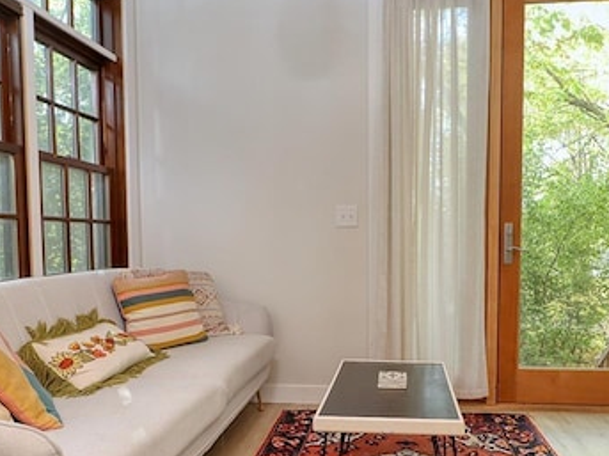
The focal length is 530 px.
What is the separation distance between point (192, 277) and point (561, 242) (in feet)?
7.07

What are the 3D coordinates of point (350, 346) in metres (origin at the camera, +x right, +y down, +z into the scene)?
(0.29, 0.74, 3.19)

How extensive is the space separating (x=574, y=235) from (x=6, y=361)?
9.27ft

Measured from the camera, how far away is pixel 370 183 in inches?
125

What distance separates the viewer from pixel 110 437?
1.47m

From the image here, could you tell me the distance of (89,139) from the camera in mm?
3229

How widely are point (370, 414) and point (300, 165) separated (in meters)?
1.95

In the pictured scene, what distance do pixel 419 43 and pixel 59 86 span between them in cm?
196

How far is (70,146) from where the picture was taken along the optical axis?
9.91ft

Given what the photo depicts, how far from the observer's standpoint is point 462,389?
2.94 metres

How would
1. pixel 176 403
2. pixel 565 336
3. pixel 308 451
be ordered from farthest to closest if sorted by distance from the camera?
pixel 565 336
pixel 308 451
pixel 176 403

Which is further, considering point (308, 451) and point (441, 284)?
point (441, 284)

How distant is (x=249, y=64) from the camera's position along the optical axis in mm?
3345

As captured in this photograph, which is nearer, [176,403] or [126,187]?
[176,403]

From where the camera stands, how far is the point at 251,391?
267cm

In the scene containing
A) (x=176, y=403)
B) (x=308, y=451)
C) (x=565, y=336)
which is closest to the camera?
(x=176, y=403)

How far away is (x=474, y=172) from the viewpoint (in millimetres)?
2995

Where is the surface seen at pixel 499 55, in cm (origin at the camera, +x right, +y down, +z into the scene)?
(110, -95, 305)

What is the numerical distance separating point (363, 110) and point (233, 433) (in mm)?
1973

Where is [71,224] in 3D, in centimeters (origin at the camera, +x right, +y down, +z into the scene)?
(-127, 0, 299)

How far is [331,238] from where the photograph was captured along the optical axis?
3235 mm

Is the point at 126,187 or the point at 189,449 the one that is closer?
the point at 189,449

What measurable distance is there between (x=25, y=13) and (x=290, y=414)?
237 centimetres
